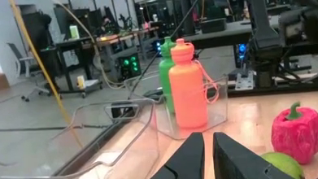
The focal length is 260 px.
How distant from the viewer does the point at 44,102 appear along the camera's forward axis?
14.769ft

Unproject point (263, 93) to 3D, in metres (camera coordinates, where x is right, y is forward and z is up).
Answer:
(0.289, 0.708, -0.013)

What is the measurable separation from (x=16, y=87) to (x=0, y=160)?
11.591 feet

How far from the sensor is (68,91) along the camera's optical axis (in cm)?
443.3

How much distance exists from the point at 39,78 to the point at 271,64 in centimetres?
591.8

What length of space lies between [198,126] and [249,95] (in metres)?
0.23

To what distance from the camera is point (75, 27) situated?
13.706 ft

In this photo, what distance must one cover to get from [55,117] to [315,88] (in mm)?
3476

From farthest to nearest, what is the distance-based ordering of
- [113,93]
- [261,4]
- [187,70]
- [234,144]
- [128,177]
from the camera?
[113,93] > [261,4] > [187,70] > [128,177] > [234,144]

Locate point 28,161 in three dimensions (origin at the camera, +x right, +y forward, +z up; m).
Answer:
(-1.191, 2.495, -0.661)

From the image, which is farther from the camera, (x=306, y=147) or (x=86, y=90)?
(x=86, y=90)

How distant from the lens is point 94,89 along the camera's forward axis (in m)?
4.50

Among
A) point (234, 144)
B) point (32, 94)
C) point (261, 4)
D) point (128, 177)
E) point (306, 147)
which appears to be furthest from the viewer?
point (32, 94)

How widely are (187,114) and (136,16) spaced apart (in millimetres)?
5114

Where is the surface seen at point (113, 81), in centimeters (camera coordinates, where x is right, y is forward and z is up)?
(-77.5, 464.2, 13.0)

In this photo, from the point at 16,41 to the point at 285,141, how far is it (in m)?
6.56

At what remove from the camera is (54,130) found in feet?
10.30

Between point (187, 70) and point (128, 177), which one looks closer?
point (128, 177)

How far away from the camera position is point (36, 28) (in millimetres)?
4542

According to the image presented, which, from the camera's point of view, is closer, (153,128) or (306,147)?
(306,147)

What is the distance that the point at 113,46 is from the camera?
491.3 centimetres

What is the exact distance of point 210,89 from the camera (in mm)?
610

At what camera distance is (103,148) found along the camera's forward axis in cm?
58.7
